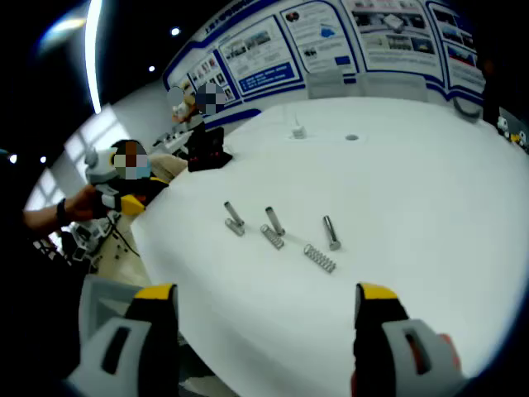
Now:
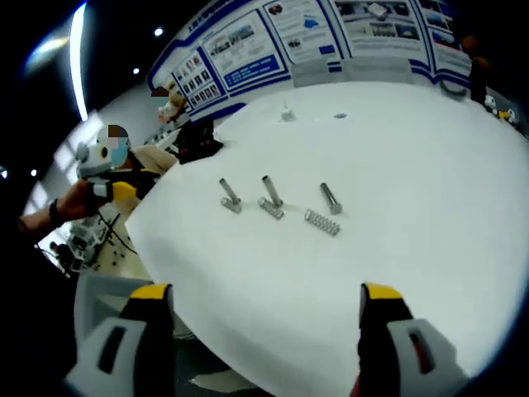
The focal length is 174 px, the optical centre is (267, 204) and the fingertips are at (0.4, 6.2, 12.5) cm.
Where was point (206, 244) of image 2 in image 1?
[208, 264]
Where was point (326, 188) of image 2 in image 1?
[329, 222]
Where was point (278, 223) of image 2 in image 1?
[278, 253]
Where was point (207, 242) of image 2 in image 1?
[210, 262]
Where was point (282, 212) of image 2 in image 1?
[282, 242]
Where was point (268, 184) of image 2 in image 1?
[271, 214]
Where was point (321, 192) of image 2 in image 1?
[322, 225]
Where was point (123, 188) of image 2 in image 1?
[131, 204]
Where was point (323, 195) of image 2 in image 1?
[324, 228]
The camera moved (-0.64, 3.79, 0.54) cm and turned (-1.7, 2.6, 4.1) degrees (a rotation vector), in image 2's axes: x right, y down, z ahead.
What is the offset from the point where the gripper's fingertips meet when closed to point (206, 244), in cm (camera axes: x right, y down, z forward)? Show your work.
Match in image 1: (208, 264)
Lens distortion: too large to triangulate
Depth: about 28.7 cm
Right of the camera: about -10.7 cm
Down from the camera: about 7.0 cm
Offset = (right, down, depth) - fingertips = (-10.7, 7.0, 28.7) - (0.4, 6.2, 12.5) = (-11.1, 0.8, 16.2) cm
Between the fingers? no
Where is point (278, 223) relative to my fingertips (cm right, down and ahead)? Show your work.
Match in image 1: (278, 253)
Lens distortion: small
With the camera's turn undone = (278, 253) rotated by (1.7, -2.6, -4.1) degrees = (273, 247)
Shift in y = 247 - 223 = 24 px
Pixels from centre = 247 - 204 = 43 px
Depth = (focal length * move down - pixels from centre * move ahead) / shift = (174 * 3.79 - 43 * 0.54) / 24 = (659.46 - 23.22) / 24 = 636.24 / 24 = 26.5 cm
Right of the camera = (x - centre x) * depth / focal length = (278 - 267) * 26.5 / 174 = 1.7 cm
Down from the camera = (y - centre y) * depth / focal length = (223 - 204) * 26.5 / 174 = 2.9 cm
Offset = (right, down, depth) - fingertips = (1.7, 2.9, 26.5) - (0.4, 6.2, 12.5) = (1.3, -3.3, 14.0) cm
Between the fingers? no
